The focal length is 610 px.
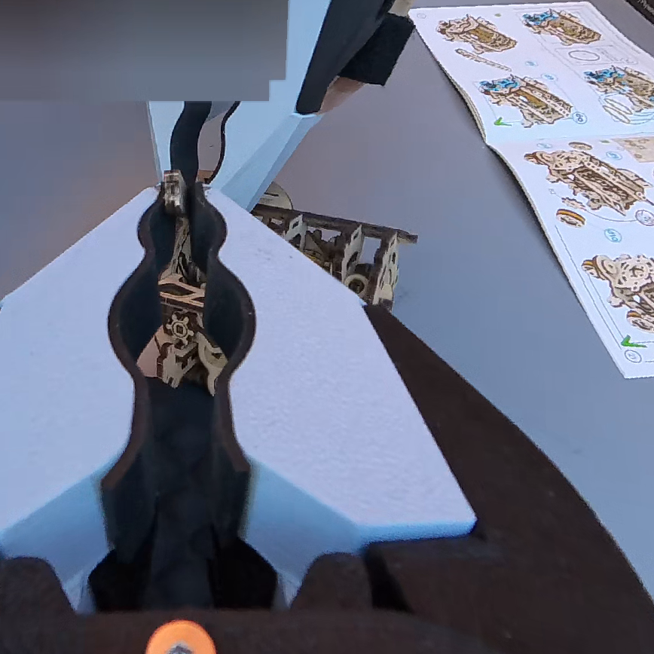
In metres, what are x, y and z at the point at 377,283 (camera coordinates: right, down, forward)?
(0.014, -0.016, 0.209)

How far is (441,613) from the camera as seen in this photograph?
6.5 centimetres

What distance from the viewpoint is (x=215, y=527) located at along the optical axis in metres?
0.211

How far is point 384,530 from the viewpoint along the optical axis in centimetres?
7.1

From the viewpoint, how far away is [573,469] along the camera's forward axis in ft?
0.884

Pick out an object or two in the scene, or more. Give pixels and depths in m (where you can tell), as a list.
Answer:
- model (337, 252)
- open instruction booklet (642, 181): 0.364 m

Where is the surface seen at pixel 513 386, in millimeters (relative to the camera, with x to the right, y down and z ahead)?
(73, 22, 285)

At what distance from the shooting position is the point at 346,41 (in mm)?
169

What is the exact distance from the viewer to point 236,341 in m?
0.101

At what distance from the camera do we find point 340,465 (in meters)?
0.076

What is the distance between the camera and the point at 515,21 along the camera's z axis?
17.97 inches
